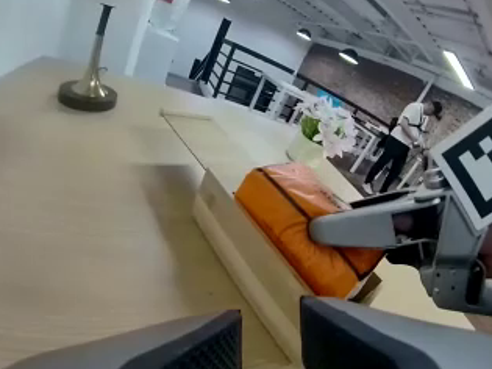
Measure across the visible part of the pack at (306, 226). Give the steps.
Physical size ~ 14.5 cm
Opposite edges: (256, 168), (357, 285)
Apparent size = sqrt((357 - 256)**2 + (285 - 168)**2) = 155 px
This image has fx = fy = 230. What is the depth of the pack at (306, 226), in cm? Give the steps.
Distance from the camera = focal length * physical size / apparent size = 230 * 14.5 / 155 = 21.5 cm
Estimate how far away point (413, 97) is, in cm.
405.8
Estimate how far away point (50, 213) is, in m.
0.21
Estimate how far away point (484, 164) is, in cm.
12.6
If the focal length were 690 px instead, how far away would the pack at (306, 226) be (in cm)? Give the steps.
Distance from the camera = focal length * physical size / apparent size = 690 * 14.5 / 155 = 64.5 cm
